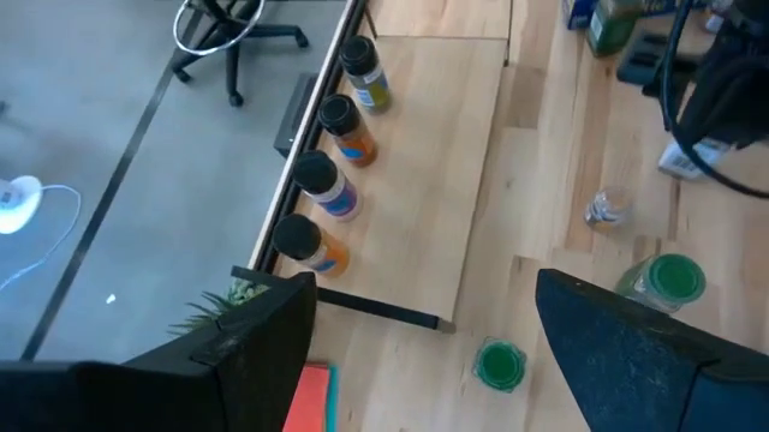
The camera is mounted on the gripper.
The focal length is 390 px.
If you swept your eyes down from the top edge of the picture, which of the green-capped jar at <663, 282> or the black cap at <316, 173> would you come to first?
Answer:
the black cap
Working leftmost-first in the camera view, which should be grasped before the other, the green-capped jar or the black cap at <316, 173>?
Answer:
the black cap
If this photo were flipped top-to-bottom, which side of the green-capped jar would the black cap at <316, 173> be on: left or right?
Answer:
left
